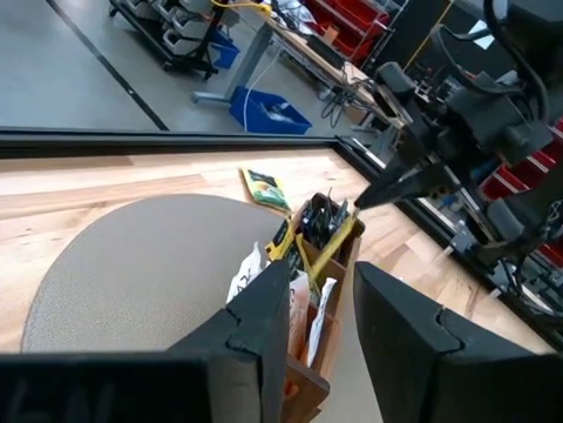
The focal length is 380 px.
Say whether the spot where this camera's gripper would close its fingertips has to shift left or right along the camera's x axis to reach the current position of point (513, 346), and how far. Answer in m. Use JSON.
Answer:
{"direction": "right", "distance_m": 0.025}

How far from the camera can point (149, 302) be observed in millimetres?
285

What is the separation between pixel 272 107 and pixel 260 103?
165 mm

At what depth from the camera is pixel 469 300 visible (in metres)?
0.598

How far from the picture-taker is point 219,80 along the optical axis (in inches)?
131.02

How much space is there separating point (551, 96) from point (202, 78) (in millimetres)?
3221

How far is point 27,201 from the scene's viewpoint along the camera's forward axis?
298 mm

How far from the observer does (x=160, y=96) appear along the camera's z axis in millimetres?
2543

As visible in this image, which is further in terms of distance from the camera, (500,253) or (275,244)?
(500,253)

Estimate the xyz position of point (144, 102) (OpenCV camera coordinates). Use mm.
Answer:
(-845, -672, 2365)

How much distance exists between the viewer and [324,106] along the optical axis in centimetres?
385.3

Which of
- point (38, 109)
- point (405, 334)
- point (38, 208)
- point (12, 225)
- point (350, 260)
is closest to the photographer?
point (405, 334)

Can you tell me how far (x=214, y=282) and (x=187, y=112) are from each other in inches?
96.04

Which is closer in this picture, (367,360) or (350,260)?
(367,360)

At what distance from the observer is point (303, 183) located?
0.592 metres

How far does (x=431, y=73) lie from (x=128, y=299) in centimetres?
478.3

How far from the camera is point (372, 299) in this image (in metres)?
0.085

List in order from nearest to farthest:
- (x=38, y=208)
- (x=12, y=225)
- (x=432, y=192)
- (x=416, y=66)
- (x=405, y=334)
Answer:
(x=405, y=334)
(x=12, y=225)
(x=38, y=208)
(x=432, y=192)
(x=416, y=66)

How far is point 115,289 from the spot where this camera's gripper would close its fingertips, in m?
0.219

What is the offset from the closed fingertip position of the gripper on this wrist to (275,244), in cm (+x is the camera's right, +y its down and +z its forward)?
(-1.7, 0.7, 20.2)

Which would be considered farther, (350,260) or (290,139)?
(290,139)

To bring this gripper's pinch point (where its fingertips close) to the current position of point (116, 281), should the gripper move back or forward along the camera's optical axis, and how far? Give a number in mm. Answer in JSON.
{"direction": "forward", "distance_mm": 175}

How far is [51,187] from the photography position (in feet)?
1.051

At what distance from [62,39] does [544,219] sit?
9.217 ft

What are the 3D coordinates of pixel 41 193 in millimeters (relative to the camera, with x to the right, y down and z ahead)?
(-195, -15, 311)

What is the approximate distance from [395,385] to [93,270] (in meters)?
0.262

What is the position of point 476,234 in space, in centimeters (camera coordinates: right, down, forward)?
(18.2, 2.1, 34.8)
